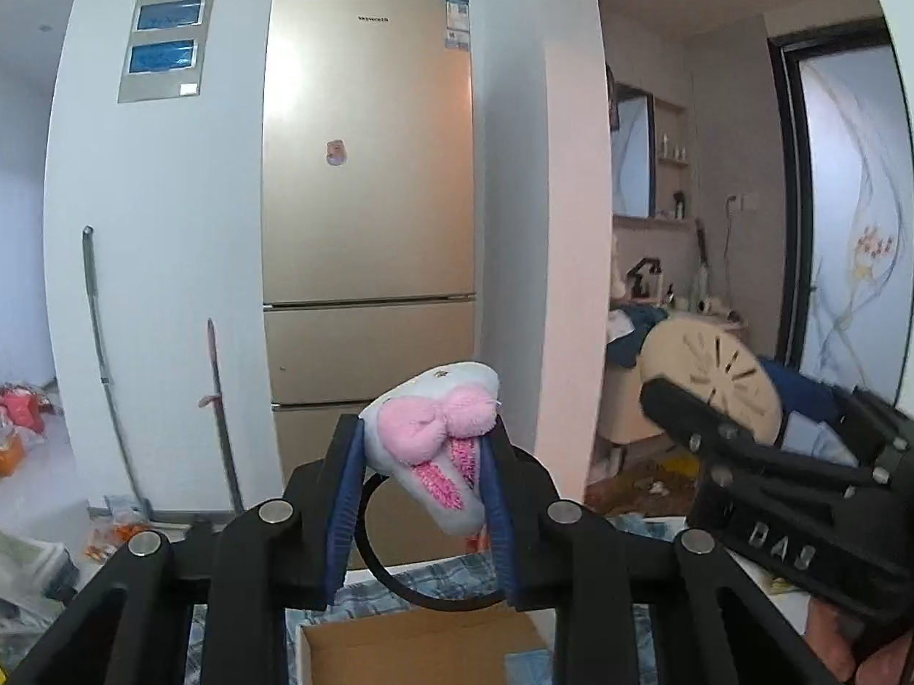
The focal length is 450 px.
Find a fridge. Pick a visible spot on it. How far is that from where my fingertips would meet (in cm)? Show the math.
Where the fingertips would meet: at (420, 427), depth ~ 13.1 cm
Fridge: at (367, 74), depth ~ 97.1 cm
Forward = object depth - fingertip depth = 97.1 - 13.1 = 84.0 cm
Right of the fingertips ~ -13.1 cm
Down from the fingertips ~ -60.7 cm
Total distance = sqrt(forward**2 + right**2 + down**2) = sqrt(84.0**2 + (-13.1)**2 + (-60.7)**2) = 104.5 cm
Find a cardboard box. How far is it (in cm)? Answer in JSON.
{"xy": [407, 659], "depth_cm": 32.9}
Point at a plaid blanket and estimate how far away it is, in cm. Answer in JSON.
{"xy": [463, 577], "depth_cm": 45.7}
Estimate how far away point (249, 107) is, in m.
1.358
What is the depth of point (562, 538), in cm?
6.9
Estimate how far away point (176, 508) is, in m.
1.500
